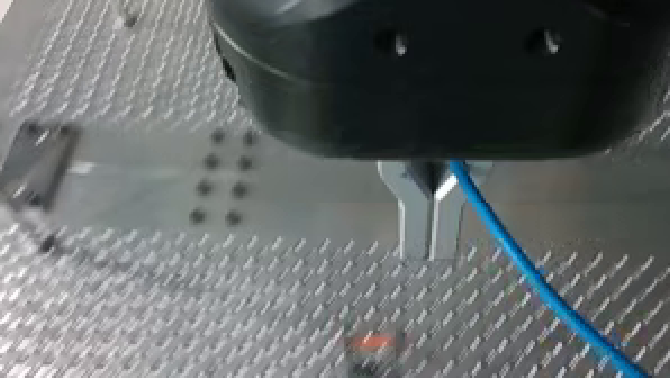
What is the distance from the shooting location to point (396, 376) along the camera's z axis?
0.489m

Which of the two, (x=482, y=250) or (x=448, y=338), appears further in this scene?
(x=482, y=250)

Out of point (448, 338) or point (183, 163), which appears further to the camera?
point (183, 163)

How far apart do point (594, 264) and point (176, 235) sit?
1.117ft

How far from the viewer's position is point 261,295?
53.4cm

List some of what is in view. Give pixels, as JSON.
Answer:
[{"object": "blue cable", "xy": [569, 309]}]

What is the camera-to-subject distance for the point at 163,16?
73.9 cm

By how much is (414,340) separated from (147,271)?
0.721 ft

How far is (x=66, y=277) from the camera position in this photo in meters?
0.555

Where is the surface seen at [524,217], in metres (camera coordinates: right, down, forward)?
(0.159, 0.024, 0.564)

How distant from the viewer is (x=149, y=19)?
0.737m

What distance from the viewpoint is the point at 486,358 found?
493mm

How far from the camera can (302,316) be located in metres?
0.522

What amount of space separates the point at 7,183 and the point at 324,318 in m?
0.306

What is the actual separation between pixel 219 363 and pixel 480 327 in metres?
0.195

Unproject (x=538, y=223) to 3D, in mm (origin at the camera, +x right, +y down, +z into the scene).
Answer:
(169, 29, 559)

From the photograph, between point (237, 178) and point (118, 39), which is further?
point (118, 39)

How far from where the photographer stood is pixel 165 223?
0.580 meters
